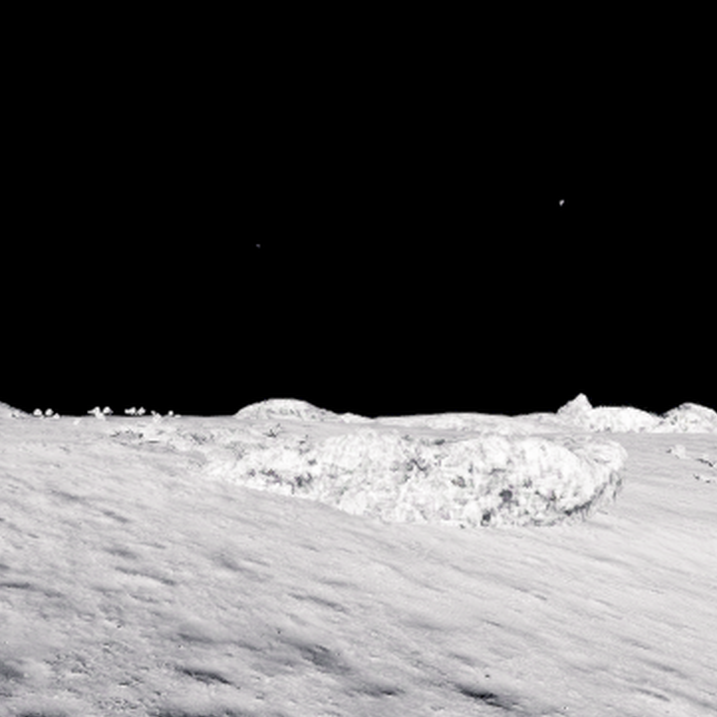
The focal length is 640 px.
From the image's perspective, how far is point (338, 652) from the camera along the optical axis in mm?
8743

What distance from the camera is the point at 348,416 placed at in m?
37.8

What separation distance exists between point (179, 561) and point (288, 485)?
271 inches

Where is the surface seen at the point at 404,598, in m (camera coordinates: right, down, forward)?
(0.83, 4.56, 11.59)

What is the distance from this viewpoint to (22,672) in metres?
6.37

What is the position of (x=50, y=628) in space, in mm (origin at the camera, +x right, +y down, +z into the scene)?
(-4007, 3546, 7656)

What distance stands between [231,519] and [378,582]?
458 centimetres

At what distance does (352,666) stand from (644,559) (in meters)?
11.7

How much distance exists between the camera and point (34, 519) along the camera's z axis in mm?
12797

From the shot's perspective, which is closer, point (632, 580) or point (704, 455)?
point (632, 580)

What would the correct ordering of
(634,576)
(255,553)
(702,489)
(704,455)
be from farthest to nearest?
(704,455) > (702,489) > (634,576) > (255,553)

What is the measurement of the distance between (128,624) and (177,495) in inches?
342

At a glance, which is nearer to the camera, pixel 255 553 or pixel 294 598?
pixel 294 598

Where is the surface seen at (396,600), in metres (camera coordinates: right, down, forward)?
(0.67, 4.53, 11.39)

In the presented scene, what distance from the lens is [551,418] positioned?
3964 centimetres

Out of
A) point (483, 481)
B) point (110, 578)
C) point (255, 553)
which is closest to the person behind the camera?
point (110, 578)

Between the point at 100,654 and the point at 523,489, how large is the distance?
1334cm

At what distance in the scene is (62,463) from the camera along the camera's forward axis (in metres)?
18.5

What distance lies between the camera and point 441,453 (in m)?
18.5

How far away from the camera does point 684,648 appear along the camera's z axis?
11676mm

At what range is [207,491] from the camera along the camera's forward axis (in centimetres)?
1753

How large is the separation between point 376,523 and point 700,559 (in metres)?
9.01

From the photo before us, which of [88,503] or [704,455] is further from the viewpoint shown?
[704,455]
